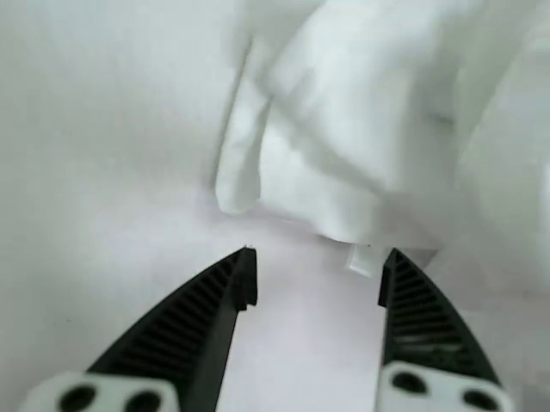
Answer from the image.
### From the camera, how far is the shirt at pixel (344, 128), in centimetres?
16.2 centimetres.

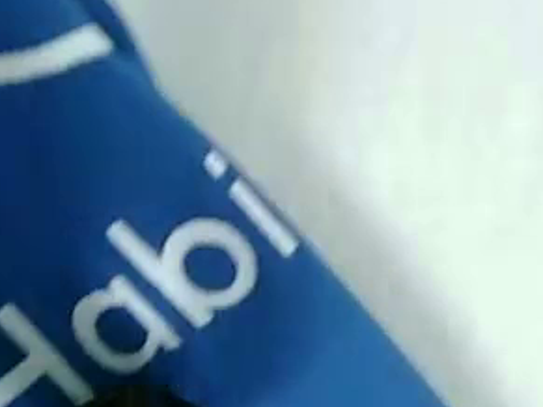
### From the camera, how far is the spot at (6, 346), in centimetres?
12.4 centimetres.

